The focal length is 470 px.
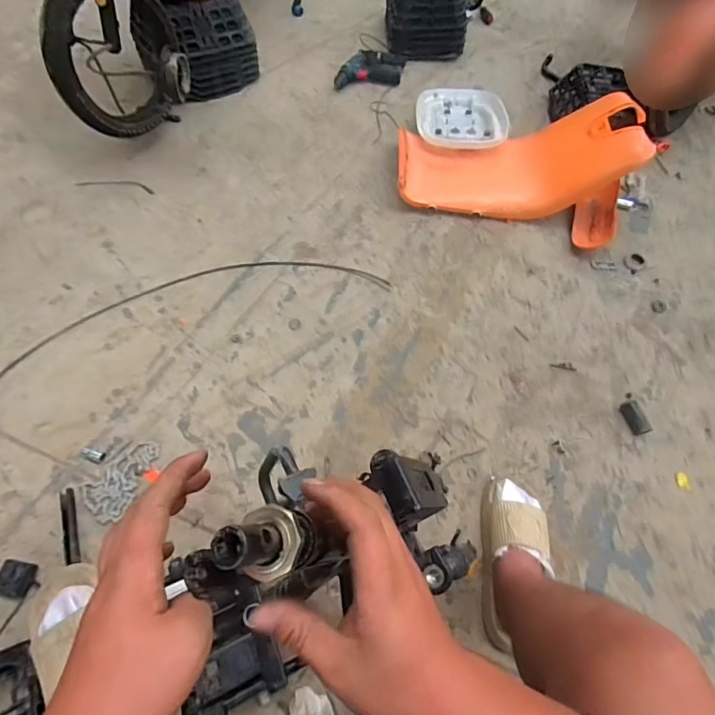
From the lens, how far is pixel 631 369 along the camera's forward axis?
1053 millimetres

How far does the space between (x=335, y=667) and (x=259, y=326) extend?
0.873 metres

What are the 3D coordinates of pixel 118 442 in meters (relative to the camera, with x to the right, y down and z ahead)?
(-0.464, 0.165, 0.949)

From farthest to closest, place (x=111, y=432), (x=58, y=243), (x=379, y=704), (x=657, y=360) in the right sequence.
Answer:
(x=58, y=243), (x=657, y=360), (x=111, y=432), (x=379, y=704)

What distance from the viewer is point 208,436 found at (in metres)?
0.957

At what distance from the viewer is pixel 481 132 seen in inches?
51.05

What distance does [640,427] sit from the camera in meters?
0.977

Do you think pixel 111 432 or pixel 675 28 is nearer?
pixel 111 432

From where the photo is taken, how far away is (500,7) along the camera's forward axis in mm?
1821

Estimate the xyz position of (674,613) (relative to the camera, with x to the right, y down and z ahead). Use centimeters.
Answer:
(56.7, 45.5, 81.6)

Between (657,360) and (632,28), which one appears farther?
(632,28)

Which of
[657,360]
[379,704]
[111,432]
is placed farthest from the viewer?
[657,360]

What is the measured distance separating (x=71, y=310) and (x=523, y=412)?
1.031 m

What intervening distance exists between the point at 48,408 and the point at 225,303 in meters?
0.406

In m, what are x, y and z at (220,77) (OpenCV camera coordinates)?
(-0.413, -0.849, 1.427)

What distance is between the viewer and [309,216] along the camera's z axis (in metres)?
1.247

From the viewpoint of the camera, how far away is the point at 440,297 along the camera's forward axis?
1.140 metres

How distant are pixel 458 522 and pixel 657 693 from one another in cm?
54.8

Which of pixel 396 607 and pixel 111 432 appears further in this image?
pixel 111 432

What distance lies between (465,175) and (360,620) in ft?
3.831

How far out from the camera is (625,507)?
2.960 feet

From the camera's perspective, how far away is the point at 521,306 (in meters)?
1.134

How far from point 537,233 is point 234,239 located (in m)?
0.802
